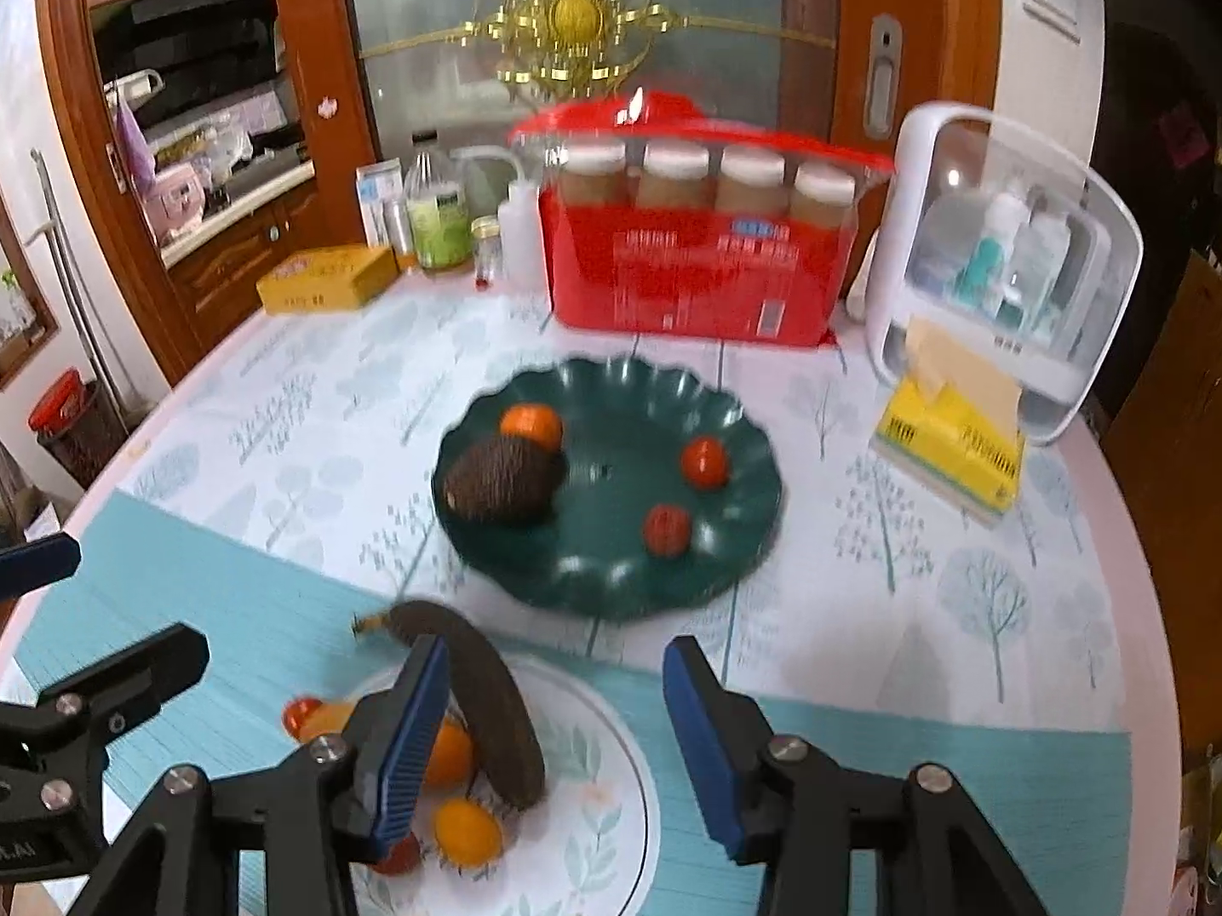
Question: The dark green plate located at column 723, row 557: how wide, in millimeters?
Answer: ~242 millimeters

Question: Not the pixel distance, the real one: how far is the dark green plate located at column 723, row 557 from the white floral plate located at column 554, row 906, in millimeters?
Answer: ~225 millimeters

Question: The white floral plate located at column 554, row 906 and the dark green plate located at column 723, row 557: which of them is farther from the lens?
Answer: The dark green plate

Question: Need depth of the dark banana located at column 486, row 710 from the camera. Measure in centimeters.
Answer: ~24.8 centimeters

